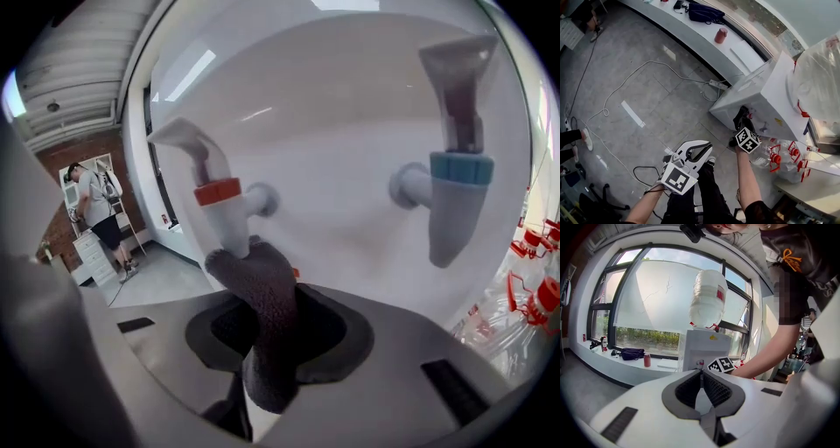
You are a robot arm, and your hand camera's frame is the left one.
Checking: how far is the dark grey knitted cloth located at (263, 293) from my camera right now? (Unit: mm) 77 millimeters
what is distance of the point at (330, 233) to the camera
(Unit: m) 0.092 meters
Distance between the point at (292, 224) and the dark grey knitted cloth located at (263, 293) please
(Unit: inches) 2.1 inches
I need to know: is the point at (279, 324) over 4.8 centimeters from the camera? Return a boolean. True
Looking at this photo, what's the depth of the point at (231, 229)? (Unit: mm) 84 millimeters
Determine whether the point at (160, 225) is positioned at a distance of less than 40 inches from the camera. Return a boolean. False
